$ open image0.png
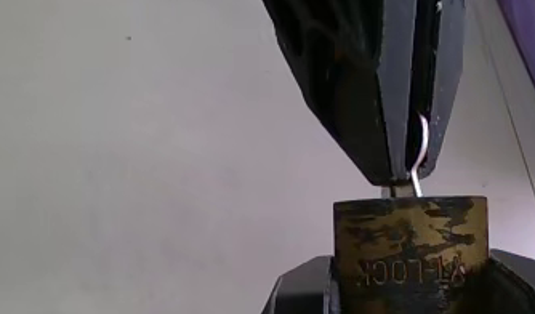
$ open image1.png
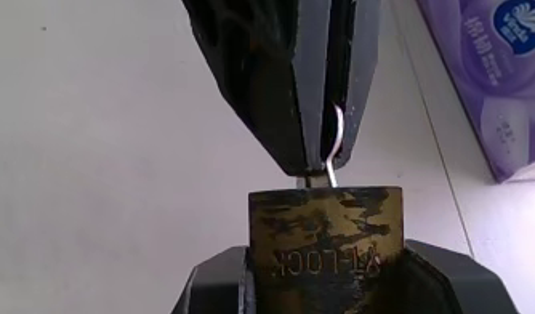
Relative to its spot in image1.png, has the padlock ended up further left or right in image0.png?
right
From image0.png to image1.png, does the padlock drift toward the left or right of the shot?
left
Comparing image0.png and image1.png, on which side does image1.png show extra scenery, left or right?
right
